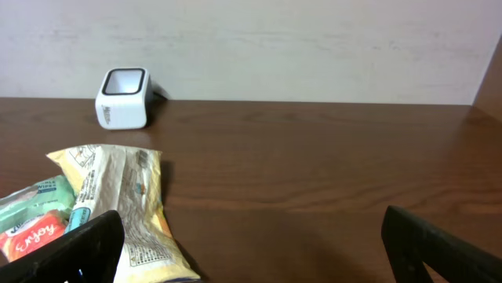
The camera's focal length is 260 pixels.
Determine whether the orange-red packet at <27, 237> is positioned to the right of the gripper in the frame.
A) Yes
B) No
B) No
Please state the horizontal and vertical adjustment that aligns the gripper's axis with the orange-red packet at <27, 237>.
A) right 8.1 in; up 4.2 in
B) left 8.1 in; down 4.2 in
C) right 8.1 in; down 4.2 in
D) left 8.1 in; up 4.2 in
B) left 8.1 in; down 4.2 in
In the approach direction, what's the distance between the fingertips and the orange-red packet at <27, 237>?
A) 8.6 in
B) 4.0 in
B) 4.0 in
